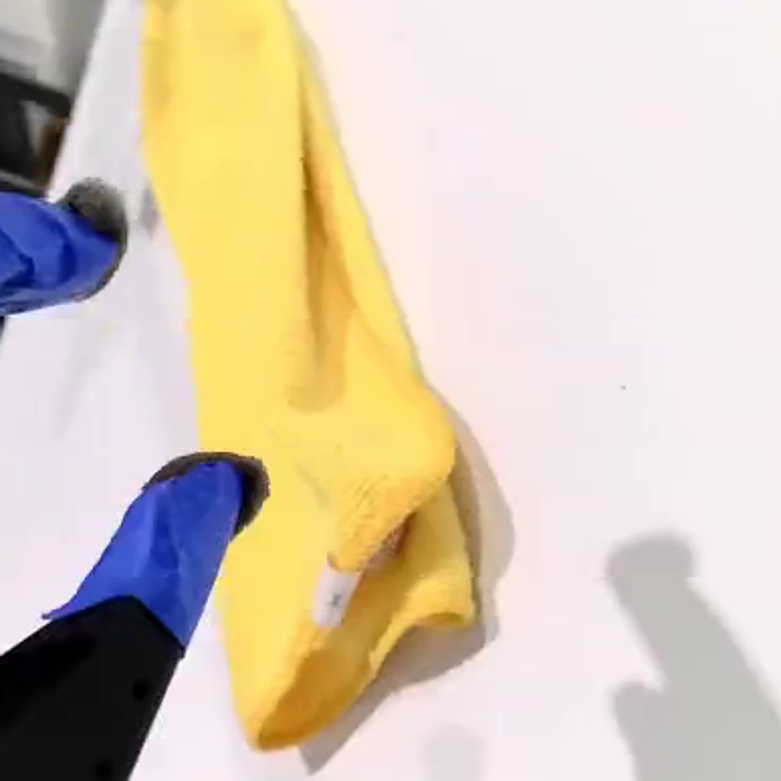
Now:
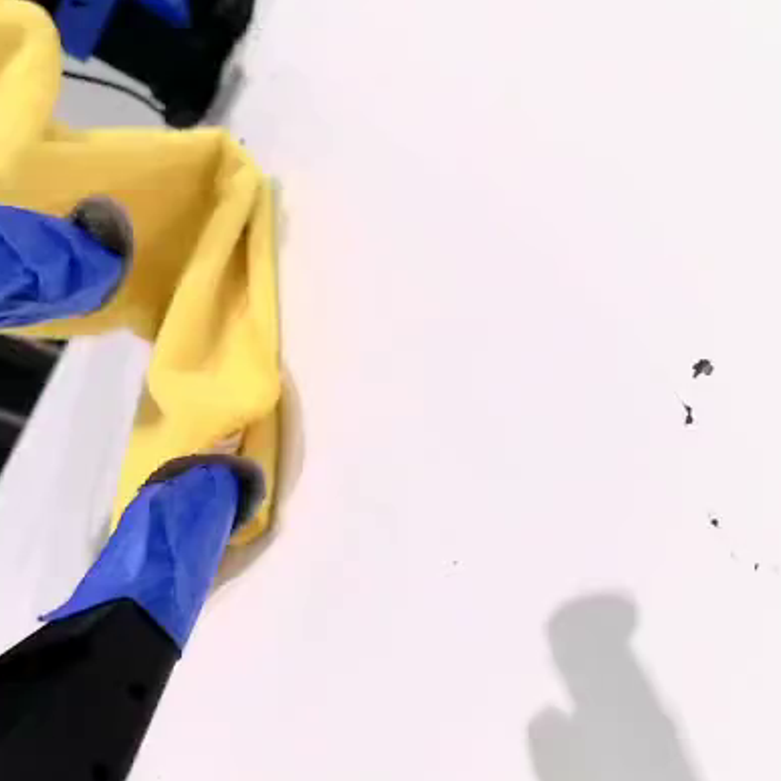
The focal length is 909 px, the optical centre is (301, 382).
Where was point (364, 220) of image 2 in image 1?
[432, 21]
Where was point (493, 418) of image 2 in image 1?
[639, 233]
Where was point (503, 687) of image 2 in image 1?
[687, 505]
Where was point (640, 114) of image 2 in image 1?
out of view
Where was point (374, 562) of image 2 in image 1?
[507, 390]
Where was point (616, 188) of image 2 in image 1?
out of view
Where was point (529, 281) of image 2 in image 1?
[669, 77]
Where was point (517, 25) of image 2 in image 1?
out of view
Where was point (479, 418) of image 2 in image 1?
[620, 234]
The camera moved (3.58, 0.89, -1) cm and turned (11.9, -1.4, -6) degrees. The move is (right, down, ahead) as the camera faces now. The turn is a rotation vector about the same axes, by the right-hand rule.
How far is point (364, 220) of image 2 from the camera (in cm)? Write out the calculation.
Same point in image 1: (432, 21)
Lens distortion: small
Without the rotation = (432, 21) rotated by (-11.9, 1.4, 6) degrees = (472, 240)
Parallax in x = 472 − 364 = 108 px
Pixels from centre = 472 − 301 = 171 px
Depth = (focal length × move right − pixels from centre × move ahead) / parallax = (909 × 3.58 − 171 × (-1)) / 108 = (3254.22 − (-171)) / 108 = 3425.22 / 108 = 31.7 cm
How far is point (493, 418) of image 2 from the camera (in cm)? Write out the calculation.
Same point in image 1: (639, 233)
Lens distortion: small
Without the rotation = (639, 233) rotated by (-11.9, 1.4, 6) degrees = (666, 460)
Parallax in x = 666 − 493 = 173 px
Pixels from centre = 666 − 301 = 365 px
Depth = (focal length × move right − pixels from centre × move ahead) / parallax = (909 × 3.58 − 365 × (-1)) / 173 = (3254.22 − (-365)) / 173 = 3619.22 / 173 = 20.9 cm
